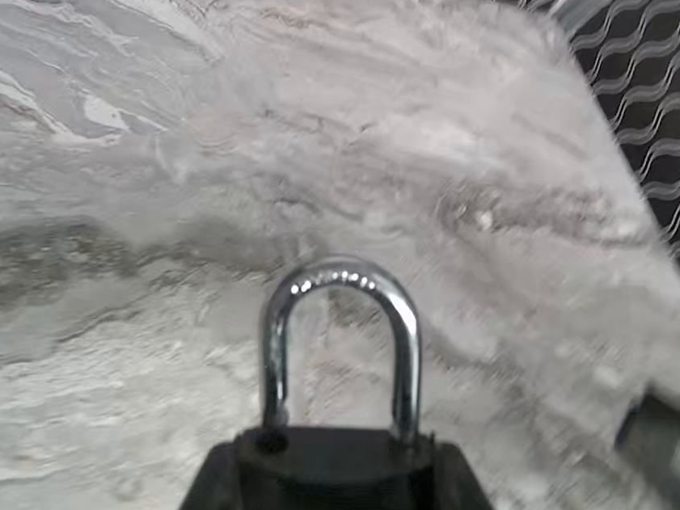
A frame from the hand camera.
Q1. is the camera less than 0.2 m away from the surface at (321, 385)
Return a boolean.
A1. false

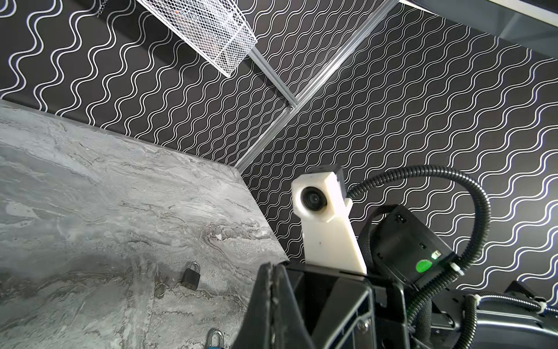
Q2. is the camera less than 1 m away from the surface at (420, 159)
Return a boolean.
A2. true

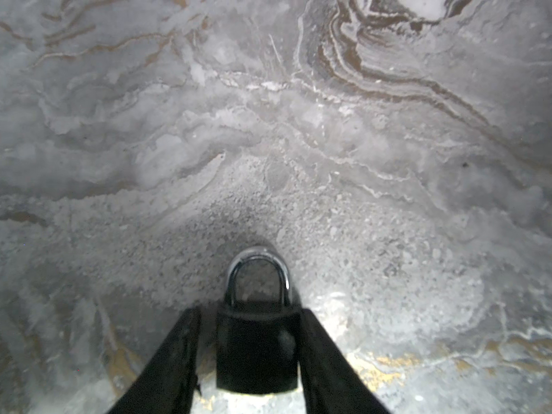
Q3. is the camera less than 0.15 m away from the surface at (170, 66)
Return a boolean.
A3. true

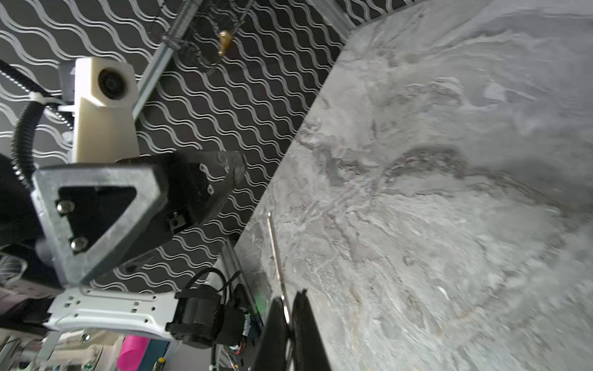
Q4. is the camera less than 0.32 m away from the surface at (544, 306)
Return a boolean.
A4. true

